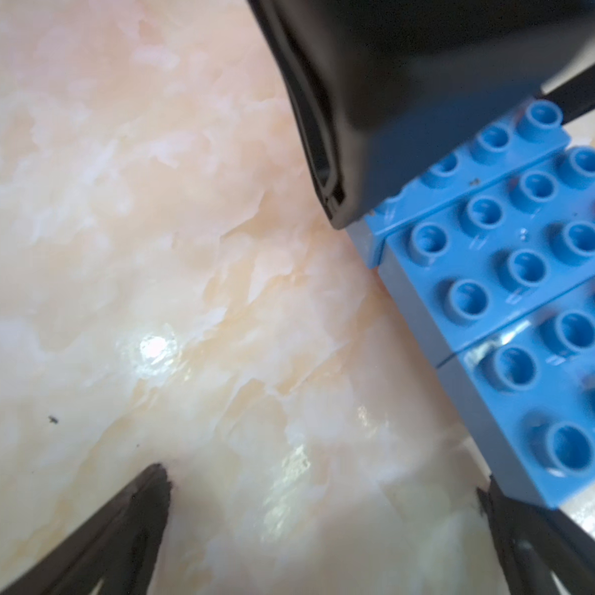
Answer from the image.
Question: How far laterally do the gripper fingers have to travel to be aligned with the blue lego brick at (568, 389)? I need it in meters. Round it.
Answer: right by 0.05

Question: Quick sanity check: is the blue block at (521, 240) closer than 0.03 meters to the end effector tips?
Answer: no

Question: Along the tool's up/down axis, how far is the blue lego brick at (568, 389) from the gripper's pointing line? I need it in meters. Round it.
Answer: up by 0.04

